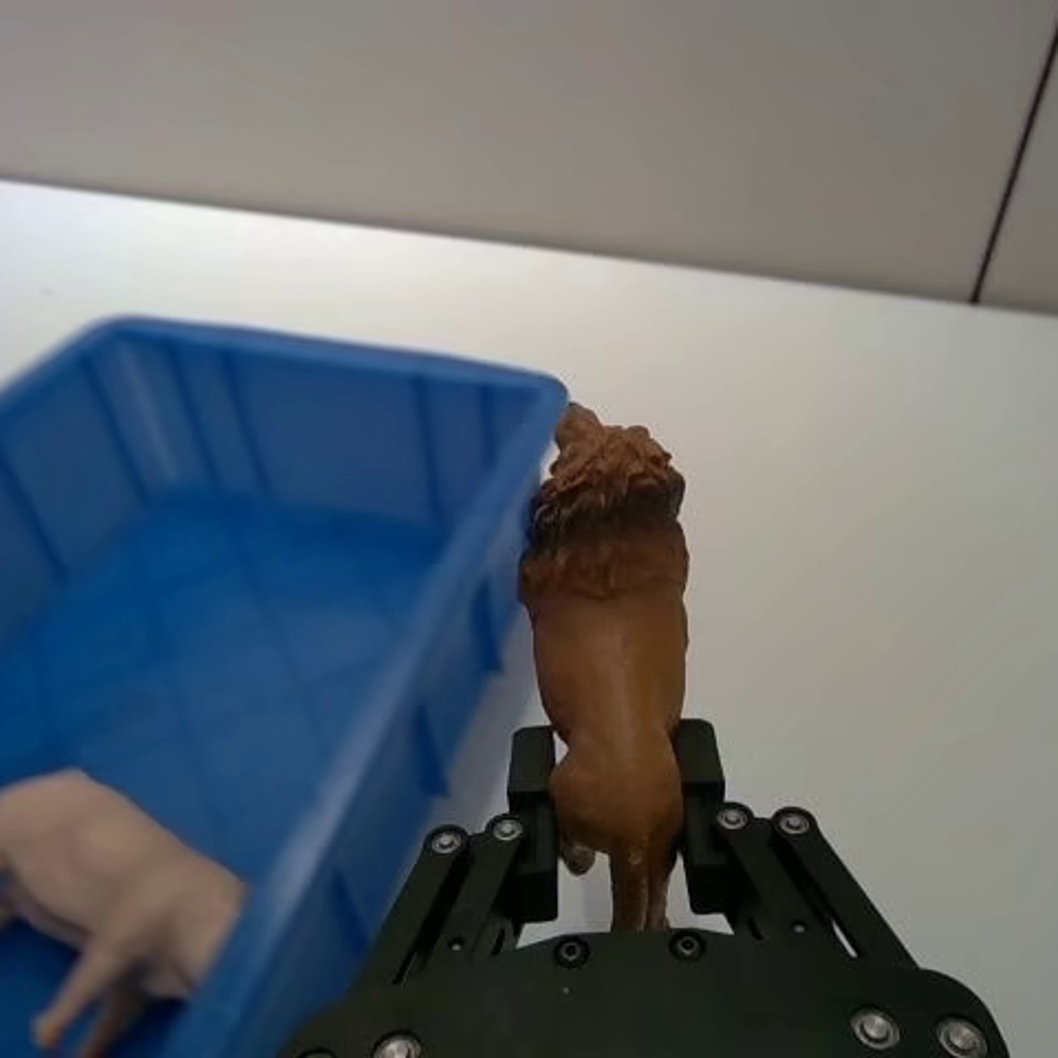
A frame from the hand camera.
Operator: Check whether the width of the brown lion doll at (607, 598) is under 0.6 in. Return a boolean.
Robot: false
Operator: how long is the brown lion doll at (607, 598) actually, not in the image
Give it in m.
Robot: Approximately 0.080 m.
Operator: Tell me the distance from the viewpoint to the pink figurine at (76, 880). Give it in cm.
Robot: The depth is 19.0 cm.
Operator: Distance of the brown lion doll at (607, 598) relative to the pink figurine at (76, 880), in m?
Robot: Close to 0.135 m.
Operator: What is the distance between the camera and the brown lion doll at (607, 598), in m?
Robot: 0.165 m or so.
